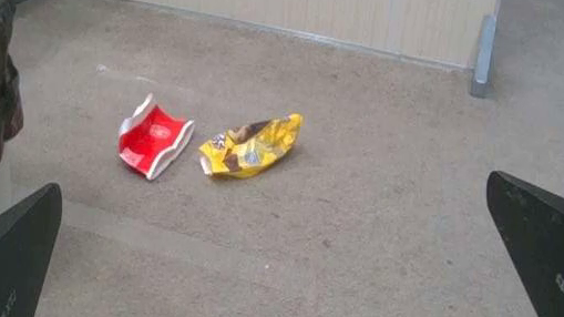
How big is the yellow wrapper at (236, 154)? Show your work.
Physical size ≈ 18.2 cm
Opposite edges: (202, 164), (296, 137)
Size in pixels = √((296 − 202)² + (164 − 137)²) = 98 px
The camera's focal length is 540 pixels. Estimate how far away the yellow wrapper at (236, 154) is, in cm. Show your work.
Depth = focal length × physical size ÷ size in pixels = 540 × 18.2 ÷ 98 = 100.3 cm
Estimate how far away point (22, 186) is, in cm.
86.1
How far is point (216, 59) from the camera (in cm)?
133.1
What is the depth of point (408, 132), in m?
1.103
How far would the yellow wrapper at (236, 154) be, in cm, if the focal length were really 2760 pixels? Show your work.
Depth = focal length × physical size ÷ size in pixels = 2760 × 18.2 ÷ 98 = 512.6 cm
